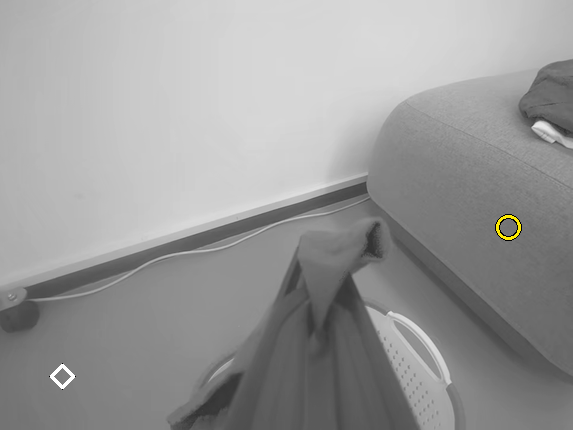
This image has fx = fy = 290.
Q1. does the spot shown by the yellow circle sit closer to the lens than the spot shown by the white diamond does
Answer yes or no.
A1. Yes

